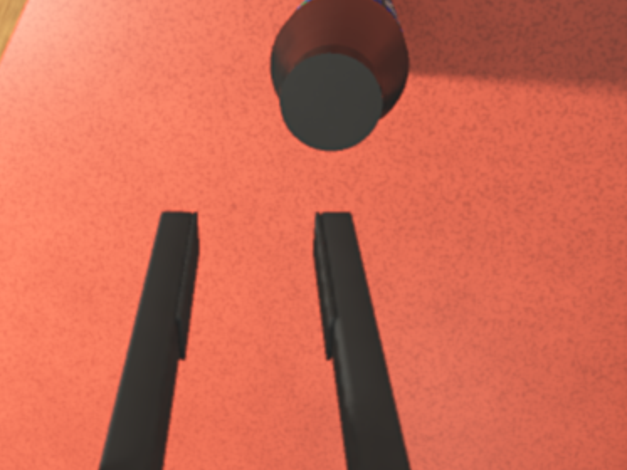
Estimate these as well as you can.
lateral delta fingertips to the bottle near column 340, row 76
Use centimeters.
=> Should be 2.4 centimeters right.
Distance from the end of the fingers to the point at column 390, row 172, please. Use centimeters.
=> The gap is 22.6 centimeters.
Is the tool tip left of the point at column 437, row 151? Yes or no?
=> yes
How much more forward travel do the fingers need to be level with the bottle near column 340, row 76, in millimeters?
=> Around 56 millimeters forward.
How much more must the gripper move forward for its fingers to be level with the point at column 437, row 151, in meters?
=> Something like 0.181 meters.
